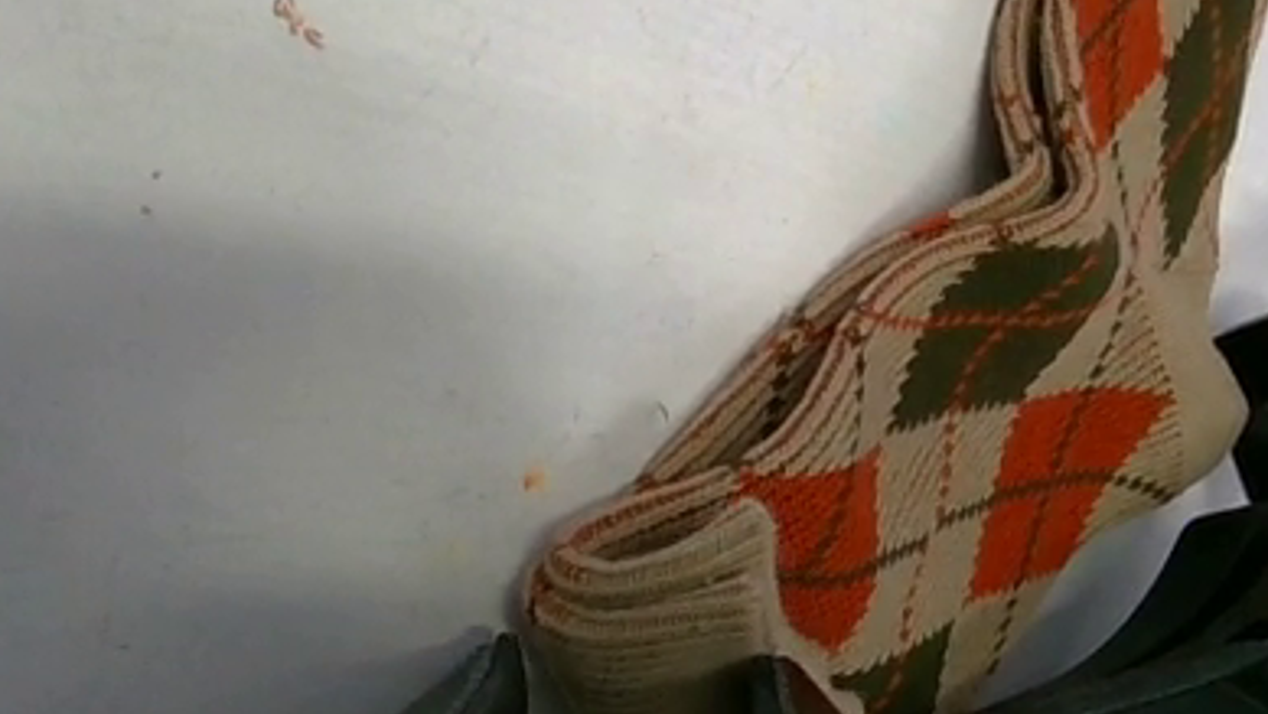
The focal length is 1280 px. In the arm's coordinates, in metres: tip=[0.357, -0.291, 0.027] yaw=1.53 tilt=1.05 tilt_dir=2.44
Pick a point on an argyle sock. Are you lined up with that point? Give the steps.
Argyle sock: at (1002, 379)
Where the gripper would land if lowered vertically: (629, 677)
Error right in the picture ~ 0.079 m
Error up in the picture ~ 0.034 m
Picture right, in the arm's axes = (cos(yaw), sin(yaw)) = (cos(1.53), sin(1.53)) = (0.041, 0.999)
Picture up, in the arm's axes = (-sin(yaw), cos(yaw)) = (-0.999, 0.041)
Move = error right * picture right + error up * picture up = 0.079 * (0.041, 0.999) + 0.034 * (-0.999, 0.041) = (-0.031, 0.080) m
New position = tip + move = (0.357, -0.291) + (-0.031, 0.080) = (0.326, -0.211) m
Distance to move = sqrt((-0.031)**2 + 0.080**2) = 0.086 m
Lined up (within 0.02 m)? 0.086 >= 0.02, so no
